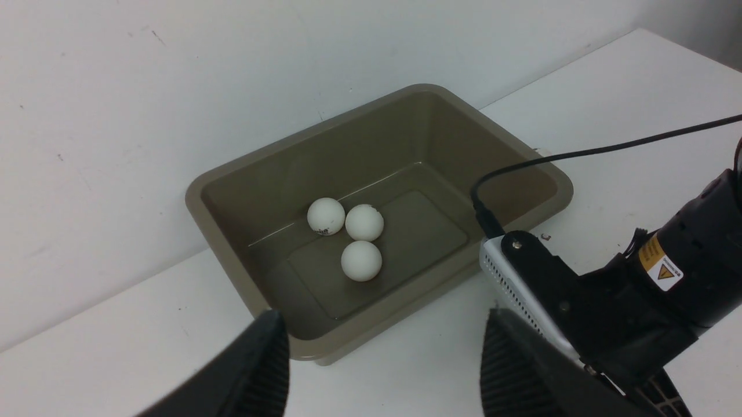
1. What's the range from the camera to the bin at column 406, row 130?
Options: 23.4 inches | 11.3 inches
23.4 inches
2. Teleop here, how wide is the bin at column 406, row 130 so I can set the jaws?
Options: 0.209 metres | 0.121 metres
0.209 metres
